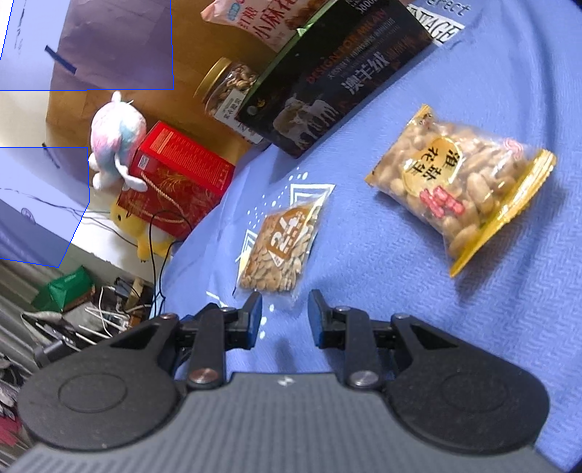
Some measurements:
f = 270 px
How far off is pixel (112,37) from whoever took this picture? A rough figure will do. 0.33 meters
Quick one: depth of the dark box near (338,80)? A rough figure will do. 0.21 meters
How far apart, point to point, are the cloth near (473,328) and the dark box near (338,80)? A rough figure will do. 0.22 meters
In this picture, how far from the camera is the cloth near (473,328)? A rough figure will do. 0.08 meters
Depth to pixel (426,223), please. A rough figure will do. 0.12 meters
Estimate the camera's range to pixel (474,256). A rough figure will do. 0.09 meters
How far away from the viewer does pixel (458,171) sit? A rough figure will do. 0.09 meters
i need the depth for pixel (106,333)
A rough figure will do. 0.73 meters
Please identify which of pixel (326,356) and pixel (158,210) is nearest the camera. pixel (326,356)
